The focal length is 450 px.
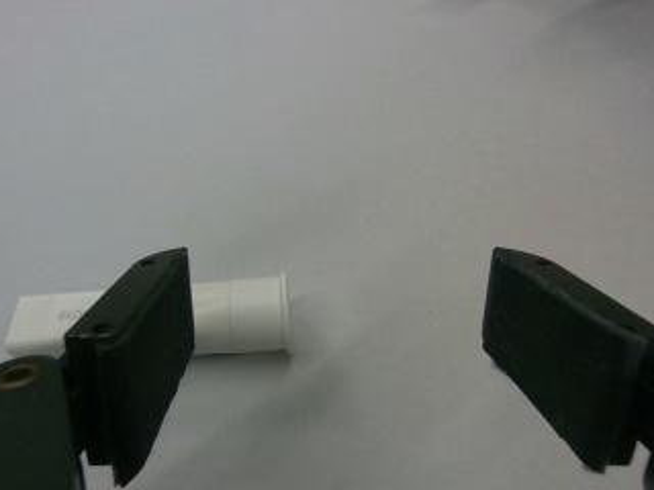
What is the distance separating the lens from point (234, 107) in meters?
0.232

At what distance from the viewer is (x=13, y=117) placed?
22.0 centimetres

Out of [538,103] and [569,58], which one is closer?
[538,103]

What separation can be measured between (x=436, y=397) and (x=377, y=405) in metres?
0.020

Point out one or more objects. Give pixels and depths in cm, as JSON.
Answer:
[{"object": "short white plastic cap", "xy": [217, 315], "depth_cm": 13.8}]

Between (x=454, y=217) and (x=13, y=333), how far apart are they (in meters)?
0.171

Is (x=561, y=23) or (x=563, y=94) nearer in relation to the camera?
(x=563, y=94)

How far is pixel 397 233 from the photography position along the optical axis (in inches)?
7.43

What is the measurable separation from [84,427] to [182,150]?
167 mm

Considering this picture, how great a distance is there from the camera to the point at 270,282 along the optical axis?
0.145 m

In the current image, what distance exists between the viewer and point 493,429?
0.145 metres

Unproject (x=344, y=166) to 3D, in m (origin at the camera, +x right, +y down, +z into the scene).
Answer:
(0.008, -0.037, 0.210)

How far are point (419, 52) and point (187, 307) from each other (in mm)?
233

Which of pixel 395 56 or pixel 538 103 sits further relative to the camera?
pixel 395 56

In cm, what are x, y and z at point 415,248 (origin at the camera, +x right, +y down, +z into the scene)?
(3.6, 0.1, 18.5)

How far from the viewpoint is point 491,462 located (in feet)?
0.457

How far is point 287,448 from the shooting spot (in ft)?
0.453

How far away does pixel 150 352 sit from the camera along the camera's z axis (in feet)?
0.246
